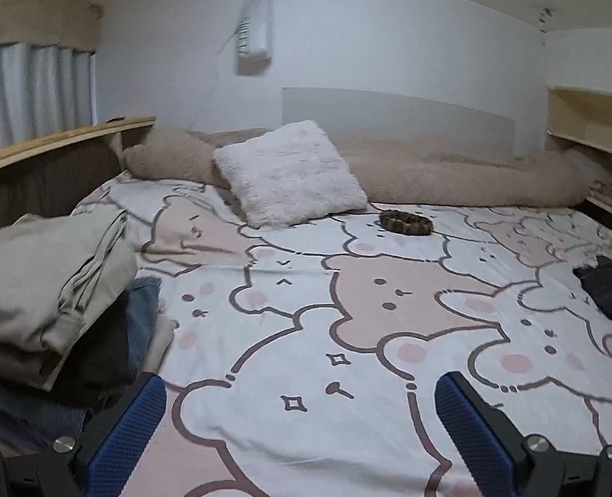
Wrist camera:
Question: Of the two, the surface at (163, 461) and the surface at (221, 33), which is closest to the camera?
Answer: Closer: the surface at (163, 461)

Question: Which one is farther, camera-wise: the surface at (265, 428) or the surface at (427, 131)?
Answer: The surface at (427, 131) is more distant.

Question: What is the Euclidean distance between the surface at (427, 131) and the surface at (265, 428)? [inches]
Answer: Somewhere around 54.7 inches.

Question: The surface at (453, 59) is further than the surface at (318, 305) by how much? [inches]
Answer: By about 26.2 inches.

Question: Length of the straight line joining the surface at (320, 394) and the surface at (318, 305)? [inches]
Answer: Around 7.8 inches.

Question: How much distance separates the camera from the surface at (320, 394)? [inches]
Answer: Maybe 14.2 inches.

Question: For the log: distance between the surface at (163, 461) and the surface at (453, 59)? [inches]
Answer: ~66.4 inches

